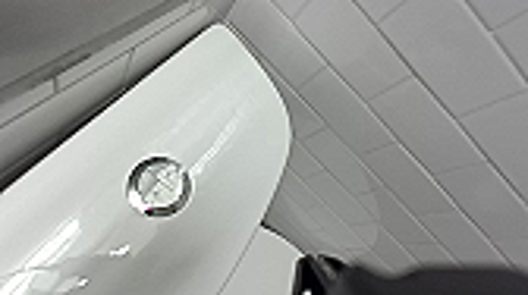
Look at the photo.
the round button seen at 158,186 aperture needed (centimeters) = 5.7
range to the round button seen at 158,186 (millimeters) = 267
